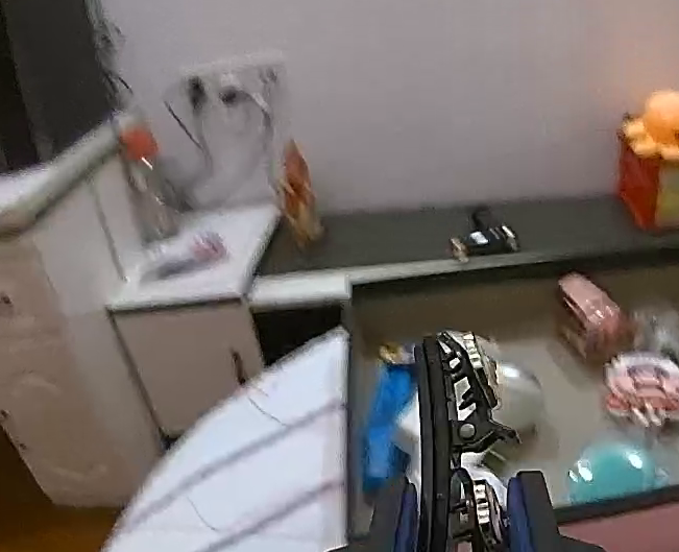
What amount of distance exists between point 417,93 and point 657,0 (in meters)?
0.569

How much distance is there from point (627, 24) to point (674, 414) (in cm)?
114.8

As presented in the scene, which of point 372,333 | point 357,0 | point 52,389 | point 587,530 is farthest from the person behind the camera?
point 357,0

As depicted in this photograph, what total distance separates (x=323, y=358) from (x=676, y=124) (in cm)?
98.3

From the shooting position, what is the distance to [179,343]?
1.268 metres

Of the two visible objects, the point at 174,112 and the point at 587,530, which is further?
the point at 174,112

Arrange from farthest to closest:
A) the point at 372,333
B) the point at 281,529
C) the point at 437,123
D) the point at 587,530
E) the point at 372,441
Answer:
the point at 437,123
the point at 372,333
the point at 372,441
the point at 281,529
the point at 587,530

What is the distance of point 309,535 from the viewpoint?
1.116 feet

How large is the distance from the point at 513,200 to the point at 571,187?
0.465ft

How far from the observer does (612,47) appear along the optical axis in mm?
1245

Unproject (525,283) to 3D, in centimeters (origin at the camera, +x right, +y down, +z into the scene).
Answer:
(13.6, 0.5, 46.0)

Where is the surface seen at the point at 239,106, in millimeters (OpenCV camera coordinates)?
(-231, -376, 1398)

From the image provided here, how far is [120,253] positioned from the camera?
1.316 meters

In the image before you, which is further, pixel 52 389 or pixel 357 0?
pixel 357 0

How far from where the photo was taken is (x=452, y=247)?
49.57 inches

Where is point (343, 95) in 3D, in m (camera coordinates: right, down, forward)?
(0.001, -0.394, 1.372)

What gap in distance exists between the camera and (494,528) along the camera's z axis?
109mm

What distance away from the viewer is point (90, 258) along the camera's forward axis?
3.933ft

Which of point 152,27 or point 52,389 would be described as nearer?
point 52,389

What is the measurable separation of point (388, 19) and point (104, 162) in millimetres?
657

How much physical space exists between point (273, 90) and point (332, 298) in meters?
0.506

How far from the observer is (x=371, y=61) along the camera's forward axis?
1330 millimetres

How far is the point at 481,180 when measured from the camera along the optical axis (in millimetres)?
1428
